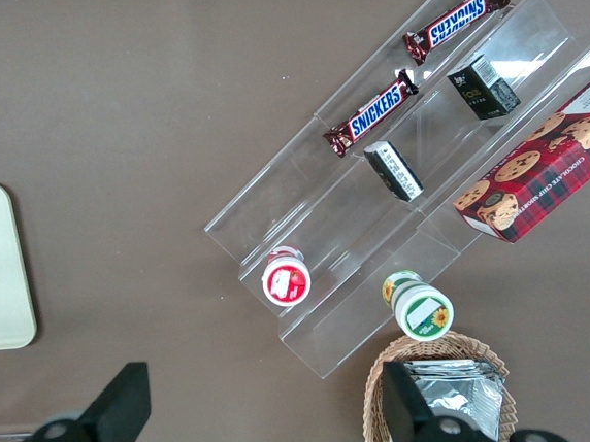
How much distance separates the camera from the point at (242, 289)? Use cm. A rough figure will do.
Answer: 61
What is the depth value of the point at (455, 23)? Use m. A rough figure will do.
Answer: 0.50
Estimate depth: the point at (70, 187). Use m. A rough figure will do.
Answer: 0.58
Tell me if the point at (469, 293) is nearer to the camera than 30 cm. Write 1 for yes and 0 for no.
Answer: 0
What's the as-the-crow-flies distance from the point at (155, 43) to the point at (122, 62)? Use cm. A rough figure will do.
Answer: 5
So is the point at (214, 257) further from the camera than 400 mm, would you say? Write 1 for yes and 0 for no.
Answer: 1
